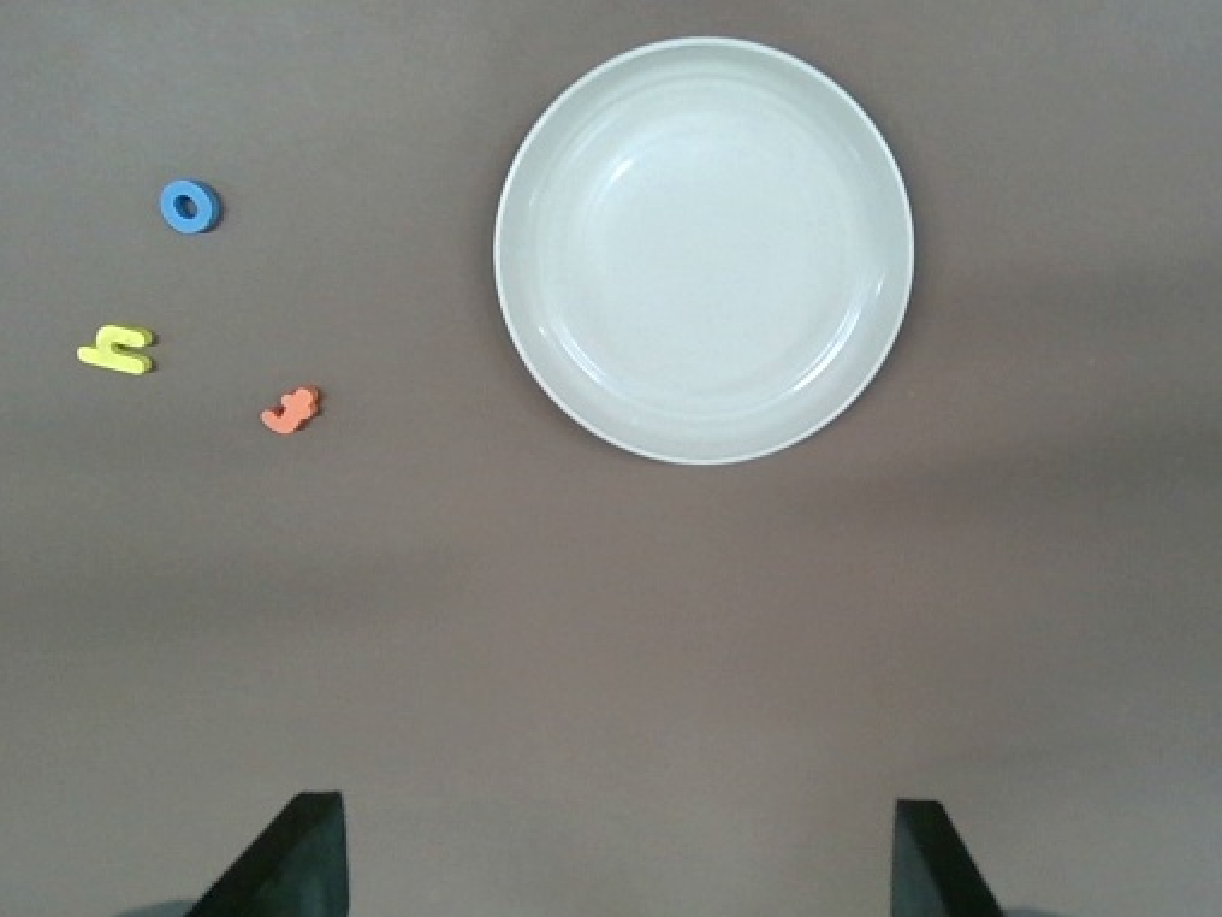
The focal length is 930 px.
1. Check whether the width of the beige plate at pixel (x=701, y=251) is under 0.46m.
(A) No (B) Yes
B
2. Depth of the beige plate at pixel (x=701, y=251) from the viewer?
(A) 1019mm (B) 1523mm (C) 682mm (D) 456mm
D
